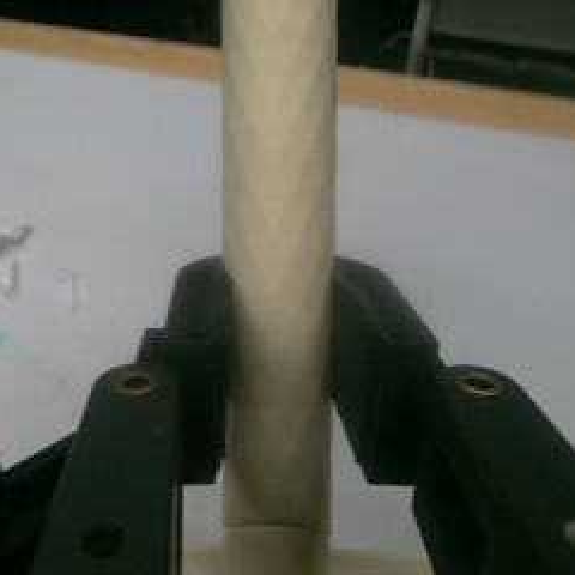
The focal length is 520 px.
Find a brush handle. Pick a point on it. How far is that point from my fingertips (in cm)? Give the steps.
Where the fingertips would meet: at (275, 317), depth ~ 11.2 cm
Brush handle: at (279, 216), depth ~ 9.0 cm
Forward = object depth - fingertip depth = 9.0 - 11.2 = -2.2 cm
Right of the fingertips ~ -0.1 cm
Down from the fingertips ~ -1.9 cm
Straight-line distance = sqrt(forward**2 + right**2 + down**2) = sqrt((-2.2)**2 + (-0.1)**2 + (-1.9)**2) = 2.9 cm
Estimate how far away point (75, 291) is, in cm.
26.7
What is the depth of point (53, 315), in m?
0.257
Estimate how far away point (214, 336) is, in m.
0.077
